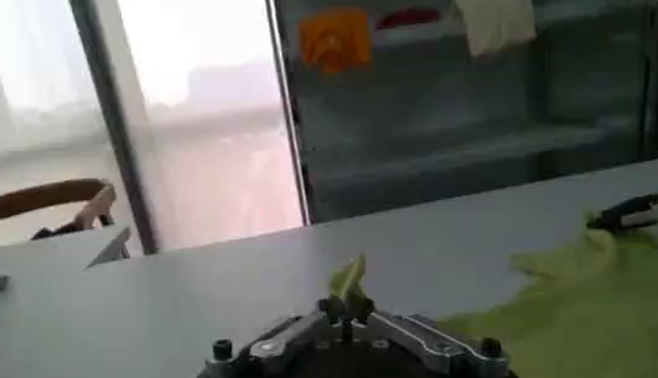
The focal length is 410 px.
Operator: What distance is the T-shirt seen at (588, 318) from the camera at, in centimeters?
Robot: 31.2
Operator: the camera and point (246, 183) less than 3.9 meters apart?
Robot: yes
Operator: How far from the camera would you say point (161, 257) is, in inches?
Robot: 22.6
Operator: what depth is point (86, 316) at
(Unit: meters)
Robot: 0.434
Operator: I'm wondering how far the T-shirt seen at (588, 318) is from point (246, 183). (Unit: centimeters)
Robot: 149.6
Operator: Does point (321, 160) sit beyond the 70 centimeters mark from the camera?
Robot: yes
